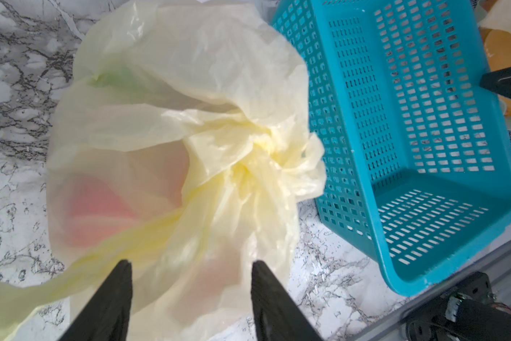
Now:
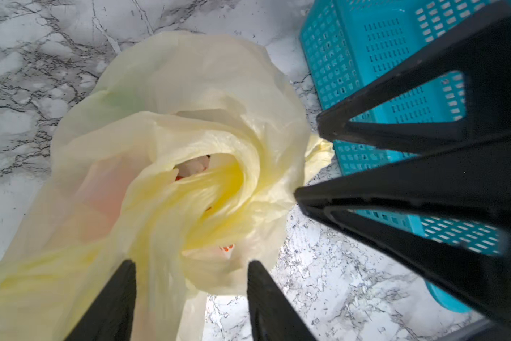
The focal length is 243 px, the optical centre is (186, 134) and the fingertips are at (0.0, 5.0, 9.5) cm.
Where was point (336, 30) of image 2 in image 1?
[306, 22]
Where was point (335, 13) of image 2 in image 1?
[306, 4]
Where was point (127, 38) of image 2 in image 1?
[84, 15]
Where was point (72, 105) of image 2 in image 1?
[17, 89]
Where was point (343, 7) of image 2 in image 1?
out of view
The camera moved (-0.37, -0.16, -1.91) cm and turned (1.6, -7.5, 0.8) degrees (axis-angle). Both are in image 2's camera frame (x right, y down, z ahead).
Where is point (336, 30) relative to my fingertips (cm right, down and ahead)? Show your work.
Same point in image 1: (306, 22)
Lens distortion: small
With the camera's turn undone = (306, 22) rotated by (-1.6, 7.5, -0.8) degrees = (345, 20)
Shift in y = 20 - 30 = -10 px
Pixels from centre = 20 - 134 = -114 px
Depth = (focal length * move down - pixels from centre * move ahead) / shift = (243 * (-0.16) - (-114) * (-1.91)) / (-10) = (-38.88 - 217.74) / (-10) = -256.62 / (-10) = 25.7 cm
Right of the camera ~ 15.8 cm
Down from the camera ~ -10.3 cm
From the fingertips = (right, down, depth) - fingertips = (15.8, -10.3, 25.7) - (0.0, 5.0, 9.5) = (15.8, -15.3, 16.2) cm
Would closing now pinch that exact spot? no
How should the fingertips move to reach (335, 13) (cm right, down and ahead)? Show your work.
Same point in image 1: (306, 4)
Lens distortion: small
With the camera's turn undone = (306, 4) rotated by (-1.6, 7.5, -0.8) degrees = (344, 1)
Shift in y = 1 - 13 = -12 px
Pixels from centre = 1 - 134 = -133 px
Depth = (focal length * move down - pixels from centre * move ahead) / shift = (243 * (-0.16) - (-133) * (-1.91)) / (-12) = (-38.88 - 254.03) / (-12) = -292.91 / (-12) = 24.4 cm
Right of the camera ~ 14.9 cm
Down from the camera ~ -11.4 cm
From the fingertips = (right, down, depth) - fingertips = (14.9, -11.4, 24.4) - (0.0, 5.0, 9.5) = (14.9, -16.4, 14.9) cm
Would closing now pinch that exact spot? no
